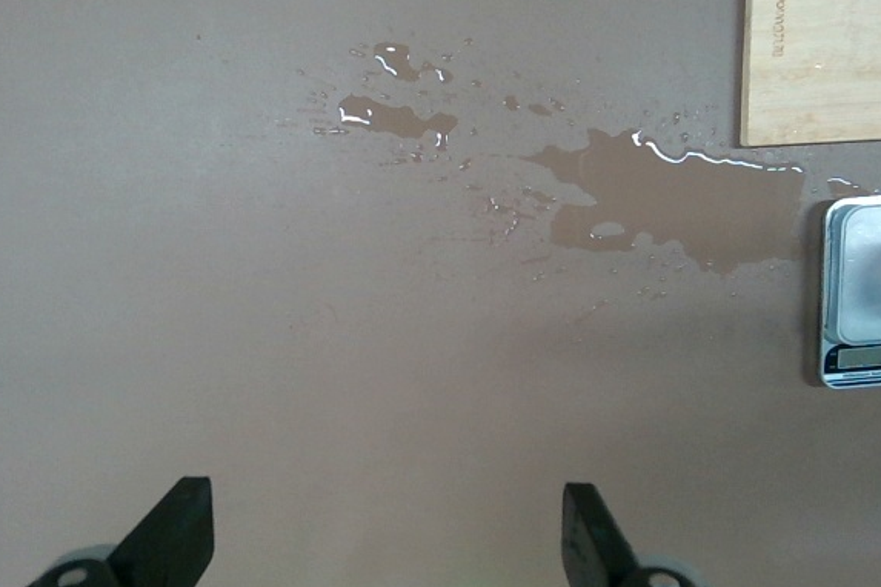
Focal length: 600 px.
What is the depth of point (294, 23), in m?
0.593
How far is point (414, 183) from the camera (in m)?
0.622
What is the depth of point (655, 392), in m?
0.663
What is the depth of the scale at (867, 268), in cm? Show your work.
True size ≈ 20.4 cm
Edges: (866, 197), (866, 386)
Size in the image = 386 - 197 = 189 px
Distance from the camera = focal length · true size / size in the image = 600 · 20.4 / 189 = 64.8 cm
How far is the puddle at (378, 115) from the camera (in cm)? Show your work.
True size ≈ 11.6 cm
Edges: (338, 105), (448, 133)
Size in the image = √((448 - 338)² + (133 - 105)²) = 114 px
Distance from the camera = focal length · true size / size in the image = 600 · 11.6 / 114 = 61.1 cm
